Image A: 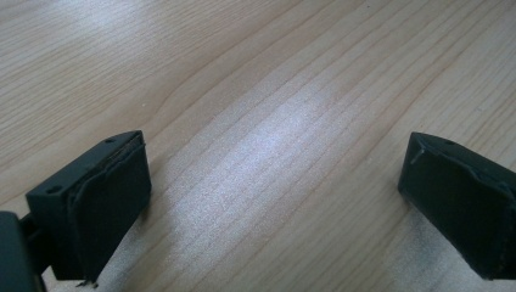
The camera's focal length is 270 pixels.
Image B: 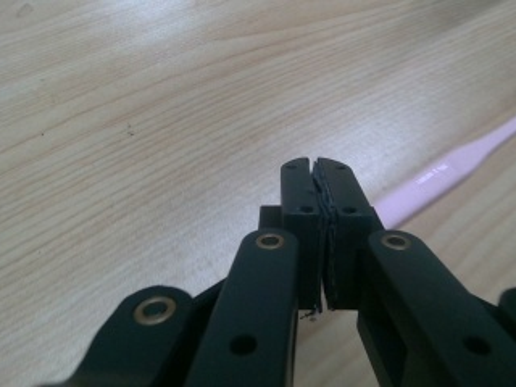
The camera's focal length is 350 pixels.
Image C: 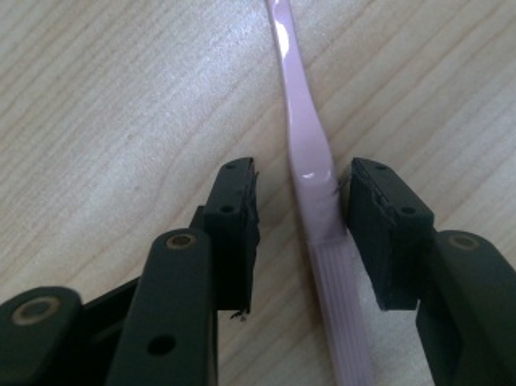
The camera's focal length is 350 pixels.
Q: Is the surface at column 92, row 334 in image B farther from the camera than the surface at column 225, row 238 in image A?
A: yes
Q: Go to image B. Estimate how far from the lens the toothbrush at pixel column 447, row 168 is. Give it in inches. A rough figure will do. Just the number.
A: 6
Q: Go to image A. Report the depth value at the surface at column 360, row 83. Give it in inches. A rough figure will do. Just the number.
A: 5
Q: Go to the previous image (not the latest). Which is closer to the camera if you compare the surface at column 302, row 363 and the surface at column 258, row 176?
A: surface at column 302, row 363
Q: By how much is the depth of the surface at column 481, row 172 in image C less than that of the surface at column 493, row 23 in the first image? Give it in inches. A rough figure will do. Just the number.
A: 1
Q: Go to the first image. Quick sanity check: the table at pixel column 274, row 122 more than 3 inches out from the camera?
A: yes
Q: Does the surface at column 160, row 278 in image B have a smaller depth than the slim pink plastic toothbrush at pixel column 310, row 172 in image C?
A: no
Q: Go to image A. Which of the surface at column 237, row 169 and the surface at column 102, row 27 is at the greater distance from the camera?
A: surface at column 102, row 27
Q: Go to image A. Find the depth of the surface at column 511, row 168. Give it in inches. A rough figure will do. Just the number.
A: 4
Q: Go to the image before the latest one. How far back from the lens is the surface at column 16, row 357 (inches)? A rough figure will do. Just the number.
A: 5
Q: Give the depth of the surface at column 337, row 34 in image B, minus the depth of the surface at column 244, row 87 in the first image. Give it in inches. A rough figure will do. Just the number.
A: 2
